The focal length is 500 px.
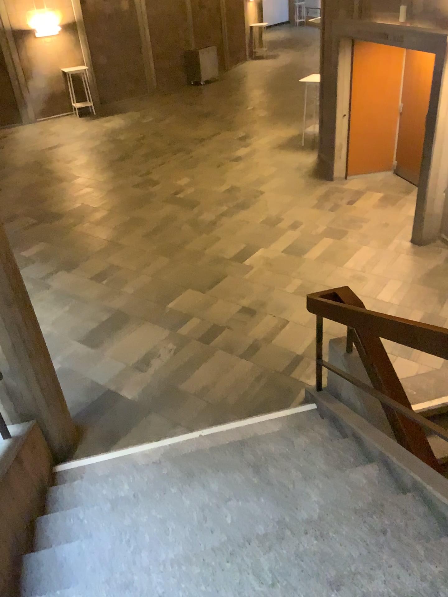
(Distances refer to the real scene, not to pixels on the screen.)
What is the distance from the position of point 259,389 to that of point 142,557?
77.7 inches

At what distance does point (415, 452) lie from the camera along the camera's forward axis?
9.39 feet

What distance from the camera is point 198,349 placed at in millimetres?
4664

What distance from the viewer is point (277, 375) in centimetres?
422

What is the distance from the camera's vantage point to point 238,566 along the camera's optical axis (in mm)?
2123

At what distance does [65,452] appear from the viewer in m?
3.52

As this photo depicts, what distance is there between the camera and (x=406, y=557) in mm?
2010

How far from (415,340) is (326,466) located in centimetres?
103

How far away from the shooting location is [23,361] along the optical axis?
3117mm

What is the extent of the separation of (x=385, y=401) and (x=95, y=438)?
212 centimetres

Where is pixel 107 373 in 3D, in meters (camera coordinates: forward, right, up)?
(4.45, -1.04, -0.73)

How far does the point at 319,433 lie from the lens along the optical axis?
322 centimetres

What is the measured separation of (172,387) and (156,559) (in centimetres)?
203

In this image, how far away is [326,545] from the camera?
214 cm

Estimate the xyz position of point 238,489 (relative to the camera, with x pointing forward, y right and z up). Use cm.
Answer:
(273, 8, -109)

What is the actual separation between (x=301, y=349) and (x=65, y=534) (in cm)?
254

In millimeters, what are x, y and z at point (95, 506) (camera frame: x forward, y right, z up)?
(2828, -726, -1222)

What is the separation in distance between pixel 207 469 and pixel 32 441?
112cm
